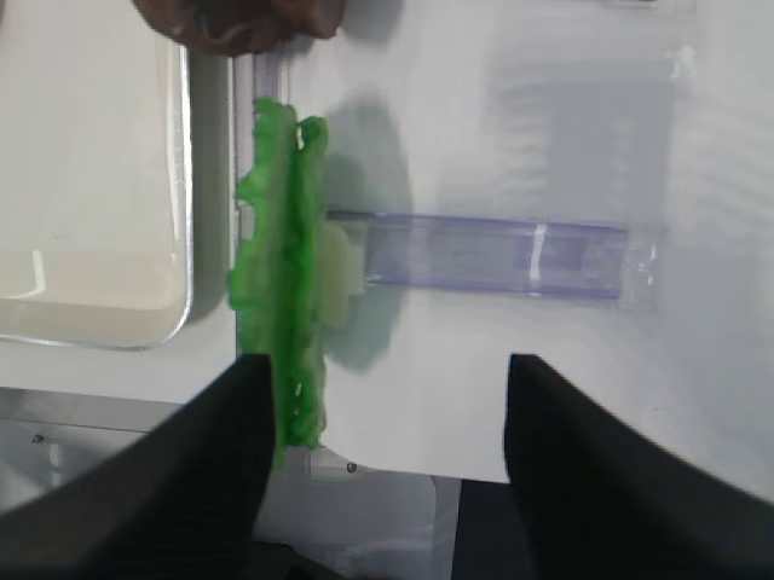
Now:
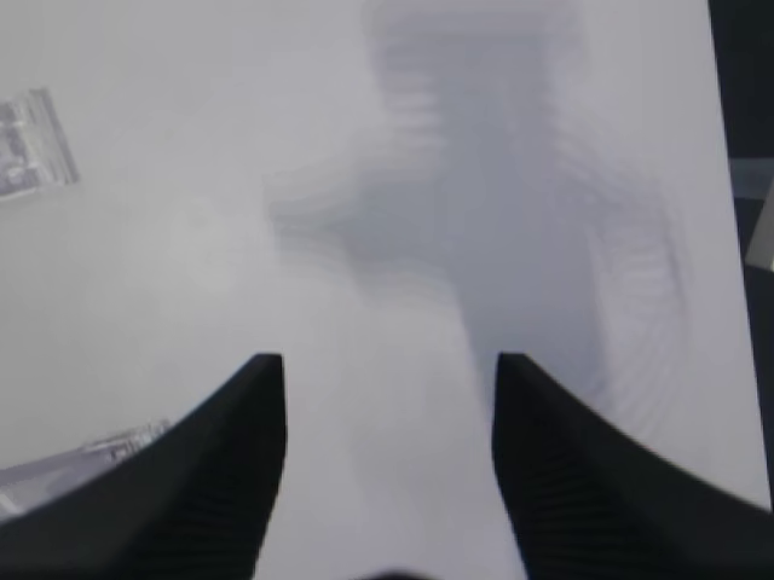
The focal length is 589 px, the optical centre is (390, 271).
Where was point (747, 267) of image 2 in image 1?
out of view
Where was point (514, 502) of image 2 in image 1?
on the gripper
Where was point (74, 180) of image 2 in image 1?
out of view
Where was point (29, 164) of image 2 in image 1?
out of view
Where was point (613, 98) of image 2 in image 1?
out of view
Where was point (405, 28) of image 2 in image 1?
out of view
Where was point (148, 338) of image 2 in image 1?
out of view
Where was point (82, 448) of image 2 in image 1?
out of view
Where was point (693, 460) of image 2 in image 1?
out of view
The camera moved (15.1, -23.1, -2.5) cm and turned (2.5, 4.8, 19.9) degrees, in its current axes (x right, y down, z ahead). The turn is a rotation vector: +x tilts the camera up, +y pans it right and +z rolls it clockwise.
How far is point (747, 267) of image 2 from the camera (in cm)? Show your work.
Same point in image 1: out of view, so can't triangulate
Depth by eye ≈ 27.0 cm
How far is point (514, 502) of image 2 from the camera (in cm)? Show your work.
Same point in image 1: it moves with the camera, so can't triangulate
Depth by eye ≈ 10.7 cm
